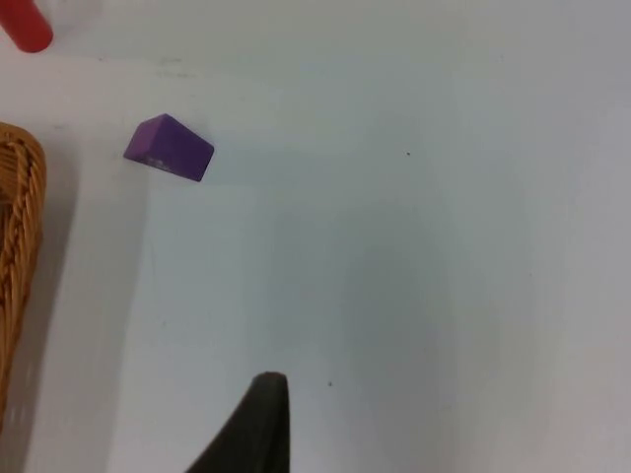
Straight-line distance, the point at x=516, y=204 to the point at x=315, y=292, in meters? roughly 0.149 m
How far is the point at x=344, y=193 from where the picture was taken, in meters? roughly 0.413 m
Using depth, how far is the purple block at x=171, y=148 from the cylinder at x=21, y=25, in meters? roughly 0.150 m
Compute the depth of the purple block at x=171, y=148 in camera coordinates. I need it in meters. roughly 0.401 m
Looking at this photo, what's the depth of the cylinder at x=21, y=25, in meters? roughly 0.432 m
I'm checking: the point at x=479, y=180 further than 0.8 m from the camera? no
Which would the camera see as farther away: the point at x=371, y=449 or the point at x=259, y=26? the point at x=259, y=26
